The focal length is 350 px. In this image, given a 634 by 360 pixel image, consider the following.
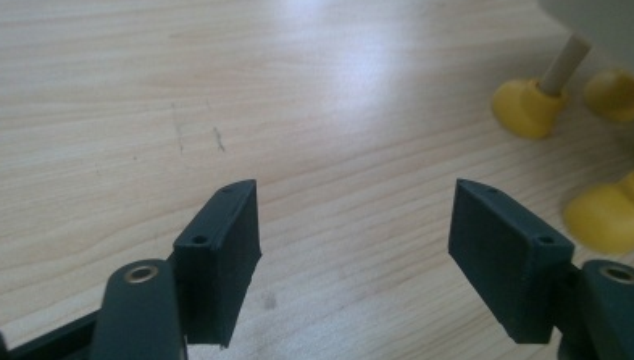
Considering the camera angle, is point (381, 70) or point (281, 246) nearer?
point (281, 246)

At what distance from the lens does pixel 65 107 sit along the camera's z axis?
0.691ft

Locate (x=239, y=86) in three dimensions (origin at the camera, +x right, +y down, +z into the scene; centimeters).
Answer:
(-5.2, -6.3, 23.8)

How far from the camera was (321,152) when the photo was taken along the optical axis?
205mm

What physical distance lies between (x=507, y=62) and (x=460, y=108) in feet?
0.290

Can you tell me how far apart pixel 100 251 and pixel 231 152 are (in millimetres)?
80

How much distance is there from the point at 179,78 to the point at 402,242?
0.589ft

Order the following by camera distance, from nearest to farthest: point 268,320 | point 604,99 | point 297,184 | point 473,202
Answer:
1. point 473,202
2. point 268,320
3. point 297,184
4. point 604,99

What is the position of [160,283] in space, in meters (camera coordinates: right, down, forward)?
(-0.029, 0.019, 0.065)

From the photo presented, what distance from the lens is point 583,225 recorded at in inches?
7.05

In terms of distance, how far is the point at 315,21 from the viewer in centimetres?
30.1

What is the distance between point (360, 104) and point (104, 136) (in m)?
0.156

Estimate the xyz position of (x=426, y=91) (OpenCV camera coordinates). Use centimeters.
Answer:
(7.9, -6.4, 25.3)

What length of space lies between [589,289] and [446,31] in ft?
0.993

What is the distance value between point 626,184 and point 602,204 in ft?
0.046

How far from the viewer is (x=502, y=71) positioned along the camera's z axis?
0.279 meters

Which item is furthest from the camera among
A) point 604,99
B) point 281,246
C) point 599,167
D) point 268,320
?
point 604,99

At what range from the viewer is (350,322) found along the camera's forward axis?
14.6cm

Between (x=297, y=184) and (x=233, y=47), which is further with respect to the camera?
(x=233, y=47)

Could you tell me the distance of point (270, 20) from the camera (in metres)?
0.298

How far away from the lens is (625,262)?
0.176 metres

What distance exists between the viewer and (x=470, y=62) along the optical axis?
0.931 feet

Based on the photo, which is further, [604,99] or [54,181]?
[604,99]
